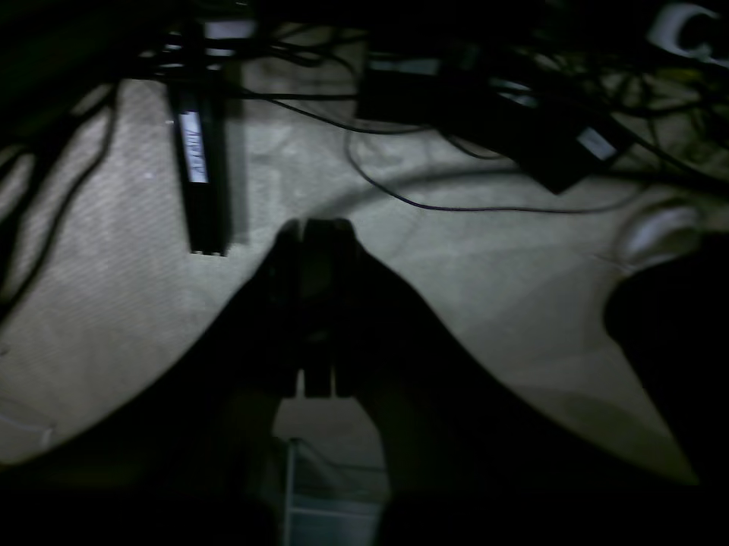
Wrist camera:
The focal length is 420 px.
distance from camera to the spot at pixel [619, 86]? 56.4 centimeters, roughly.
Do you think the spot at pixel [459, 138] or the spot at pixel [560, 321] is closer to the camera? Looks like the spot at pixel [459, 138].
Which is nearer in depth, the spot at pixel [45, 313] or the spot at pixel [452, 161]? The spot at pixel [452, 161], by the look of it.
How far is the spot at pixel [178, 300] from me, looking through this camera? I'd say 78.9 centimeters.
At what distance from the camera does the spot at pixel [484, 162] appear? That's 63.6 centimeters.
